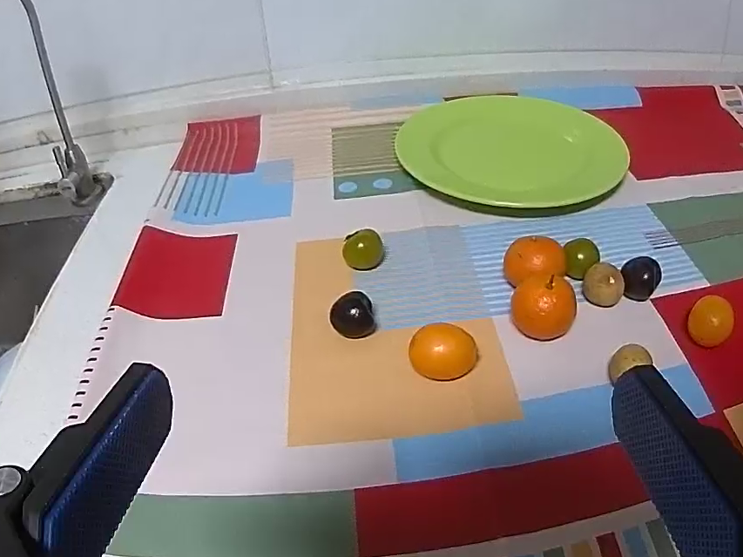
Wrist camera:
Query: Which way do you tap the small orange at pixel (545, 302), left or right in this view, to open the gap between it and the green fruit at pixel (361, 247)?
Result: right
Query: If the image were rotated 90 degrees counterclockwise, would the green fruit at pixel (361, 247) be below or above the small orange at pixel (545, 302)?
Result: below
Query: If this photo were cut into a left photo and a right photo, which one, right or left, would the green plate at pixel (530, 153) mostly fit into?
Result: right
